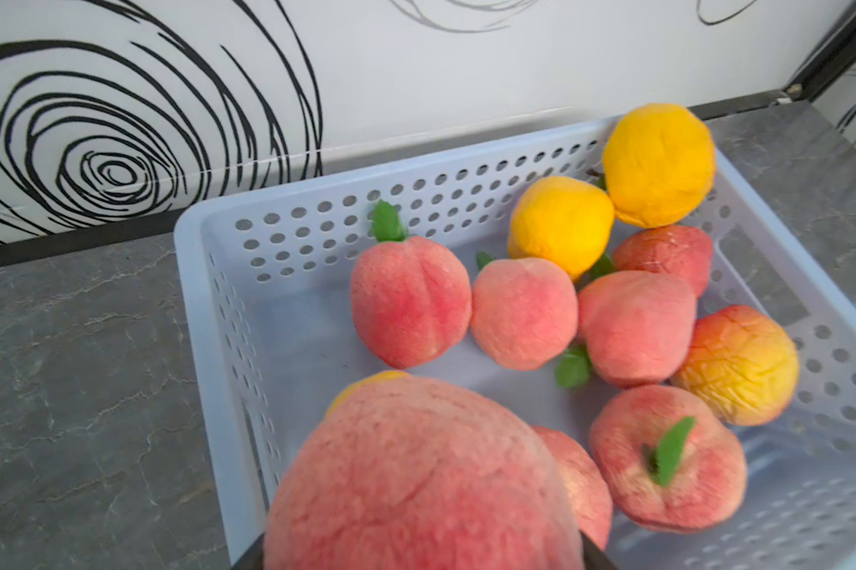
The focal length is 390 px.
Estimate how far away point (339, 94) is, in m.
0.301
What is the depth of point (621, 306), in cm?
22.8
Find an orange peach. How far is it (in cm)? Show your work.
Pixel: (525, 304)
Opposite edges: (524, 258), (524, 370)
Size in pixels = 370 - 258 = 112 px
Real size ≈ 6.2 cm
Distance from the camera = focal length * real size / size in pixels = 390 * 6.2 / 112 = 21.6 cm
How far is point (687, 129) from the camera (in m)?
0.237
